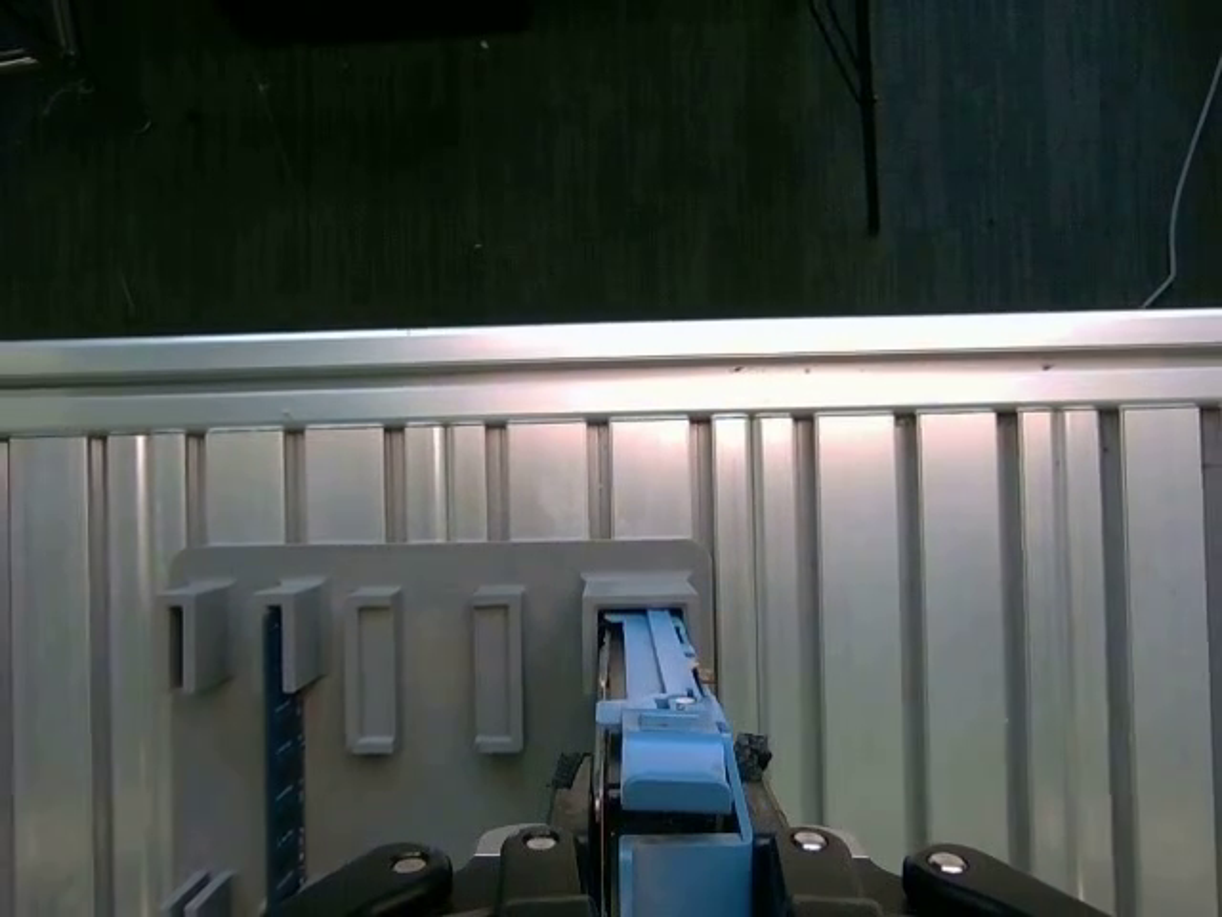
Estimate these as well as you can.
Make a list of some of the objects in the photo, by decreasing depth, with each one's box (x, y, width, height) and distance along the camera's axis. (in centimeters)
- gray plastic tool holder: [157, 541, 557, 376]; 28.2 cm
- dark blue strip: [263, 609, 43, 297]; 26.8 cm

